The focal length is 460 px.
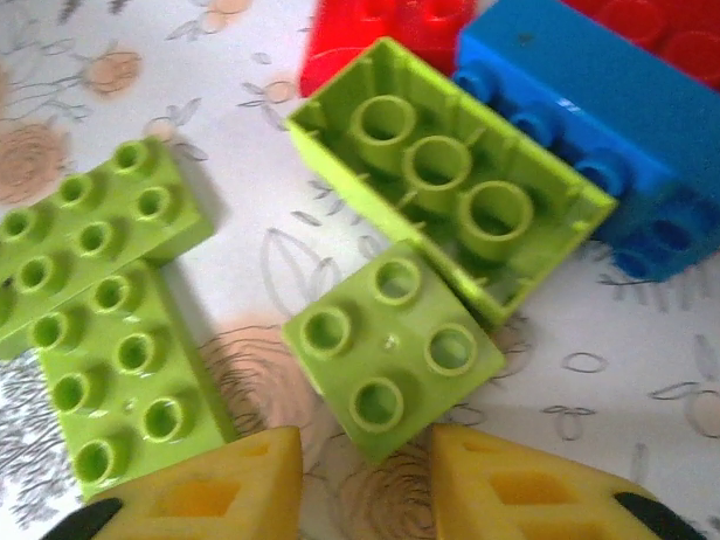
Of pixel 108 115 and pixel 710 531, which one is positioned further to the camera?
pixel 108 115

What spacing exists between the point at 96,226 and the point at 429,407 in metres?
0.091

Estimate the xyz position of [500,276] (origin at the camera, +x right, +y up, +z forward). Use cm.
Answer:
(2.9, -0.1, 9.3)

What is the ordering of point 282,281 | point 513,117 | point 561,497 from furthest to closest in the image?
1. point 282,281
2. point 513,117
3. point 561,497

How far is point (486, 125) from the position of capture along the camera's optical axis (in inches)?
3.70

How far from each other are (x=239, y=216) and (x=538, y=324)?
7.9 centimetres

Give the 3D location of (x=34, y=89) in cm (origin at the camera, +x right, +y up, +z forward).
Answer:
(-10.6, 5.9, 14.8)

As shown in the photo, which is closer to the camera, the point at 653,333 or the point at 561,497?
the point at 561,497

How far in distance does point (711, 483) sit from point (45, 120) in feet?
0.647

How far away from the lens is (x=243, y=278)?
11.5 cm

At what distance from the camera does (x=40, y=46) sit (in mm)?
154

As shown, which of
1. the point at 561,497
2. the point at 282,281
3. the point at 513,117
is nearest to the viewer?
the point at 561,497

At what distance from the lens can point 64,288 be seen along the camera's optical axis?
0.358ft

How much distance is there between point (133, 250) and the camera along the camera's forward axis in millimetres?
110

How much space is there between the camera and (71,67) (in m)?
0.148

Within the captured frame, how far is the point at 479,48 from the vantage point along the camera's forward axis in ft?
0.302

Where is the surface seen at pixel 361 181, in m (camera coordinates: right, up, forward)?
(0.000, 0.018, 0.096)

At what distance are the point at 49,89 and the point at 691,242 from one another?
0.182 metres

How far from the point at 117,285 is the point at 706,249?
4.94 inches

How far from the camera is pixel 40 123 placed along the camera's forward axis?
14.2cm

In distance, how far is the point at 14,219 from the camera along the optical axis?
0.383 ft

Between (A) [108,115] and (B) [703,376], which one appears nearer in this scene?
(B) [703,376]

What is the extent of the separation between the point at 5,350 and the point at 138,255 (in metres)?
0.042
